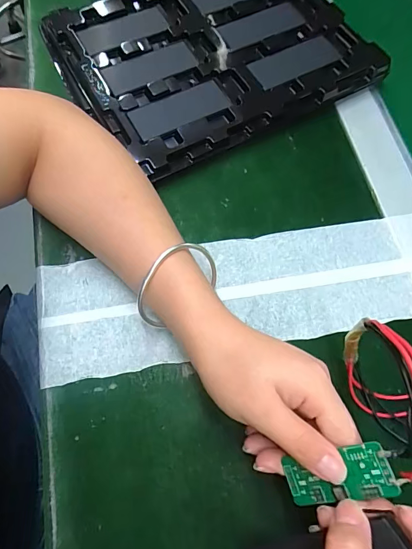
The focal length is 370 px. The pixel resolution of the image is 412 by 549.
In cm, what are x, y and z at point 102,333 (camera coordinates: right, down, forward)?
(-7.9, 4.4, 27.7)

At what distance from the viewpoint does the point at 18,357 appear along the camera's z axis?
45.3 centimetres

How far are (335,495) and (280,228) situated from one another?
7.59 inches

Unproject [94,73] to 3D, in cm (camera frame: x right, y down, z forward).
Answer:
(-10.4, -18.8, 32.1)

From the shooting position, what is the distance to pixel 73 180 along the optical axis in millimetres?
247

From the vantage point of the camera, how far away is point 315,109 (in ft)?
1.143

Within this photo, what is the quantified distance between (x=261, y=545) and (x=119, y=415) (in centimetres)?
11.8

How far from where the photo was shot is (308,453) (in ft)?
0.670

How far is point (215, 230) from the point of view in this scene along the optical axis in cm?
31.5

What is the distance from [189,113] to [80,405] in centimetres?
25.9

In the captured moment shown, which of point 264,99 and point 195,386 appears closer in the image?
point 195,386

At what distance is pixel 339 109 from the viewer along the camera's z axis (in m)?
0.352

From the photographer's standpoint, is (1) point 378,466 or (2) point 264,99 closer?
(1) point 378,466

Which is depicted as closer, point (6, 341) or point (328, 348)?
point (328, 348)

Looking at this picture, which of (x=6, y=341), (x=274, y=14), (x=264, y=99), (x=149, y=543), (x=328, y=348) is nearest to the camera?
(x=149, y=543)

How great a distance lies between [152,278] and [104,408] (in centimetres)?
10.1

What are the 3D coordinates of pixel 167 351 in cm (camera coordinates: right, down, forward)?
(-3.0, 5.7, 27.9)

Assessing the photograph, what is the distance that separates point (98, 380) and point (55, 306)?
0.216 ft

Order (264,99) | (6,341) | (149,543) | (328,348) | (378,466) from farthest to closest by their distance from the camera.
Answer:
1. (6,341)
2. (264,99)
3. (328,348)
4. (149,543)
5. (378,466)

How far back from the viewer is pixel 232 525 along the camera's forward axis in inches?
9.86

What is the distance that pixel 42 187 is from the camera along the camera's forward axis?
0.255 m

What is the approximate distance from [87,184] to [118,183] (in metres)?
0.022

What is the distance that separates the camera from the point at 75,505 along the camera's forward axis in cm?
24.4
